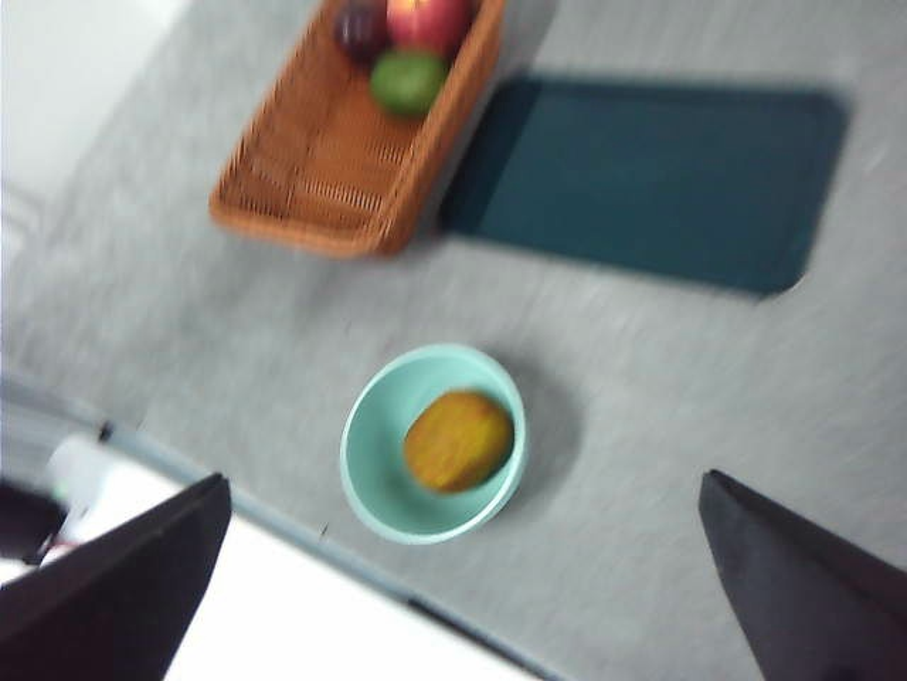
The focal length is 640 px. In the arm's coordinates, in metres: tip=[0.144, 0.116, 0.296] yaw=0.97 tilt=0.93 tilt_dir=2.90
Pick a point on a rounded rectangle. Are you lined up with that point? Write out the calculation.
Rounded rectangle: at (659, 179)
Going straight down, the gripper lands at: (681, 610)
Gap right in the image ≈ 0.027 m (as if seen from straight overhead; perspective puts the point's pixel left of the landing spot)
Gap up in the image ≈ 0.277 m
Image right, in the arm's axes = (cos(yaw), sin(yaw)) = (cos(0.97), sin(0.97)) = (0.565, 0.825)
Image up, in the arm's axes = (-sin(yaw), cos(yaw)) = (-0.825, 0.565)
Move = gap right × image right + gap up × image up = 0.027 × (0.565, 0.825) + 0.277 × (-0.825, 0.565) = (-0.213, 0.179) m
New position = tip + move = (0.144, 0.116) + (-0.213, 0.179) = (-0.069, 0.295) m
Distance to move = √((-0.213)² + 0.179²) = 0.278 m
Lined up (within 0.02 m)? 0.278 ≥ 0.02, so no
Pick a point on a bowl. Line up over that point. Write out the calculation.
Bowl: at (370, 460)
Going straight down, the gripper lands at: (681, 610)
Gap right in the image ≈ -0.174 m
Gap up in the image ≈ 0.089 m
Image right, in the arm's axes = (cos(yaw), sin(yaw)) = (cos(0.97), sin(0.97)) = (0.565, 0.825)
Image up, in the arm's axes = (-sin(yaw), cos(yaw)) = (-0.825, 0.565)
Move = gap right × image right + gap up × image up = -0.174 × (0.565, 0.825) + 0.089 × (-0.825, 0.565) = (-0.172, -0.093) m
New position = tip + move = (0.144, 0.116) + (-0.172, -0.093) = (-0.028, 0.023) m
Distance to move = √((-0.172)² + (-0.093)²) = 0.196 m
Lined up before moving (within 0.02 m)? 0.196 ≥ 0.02, so no
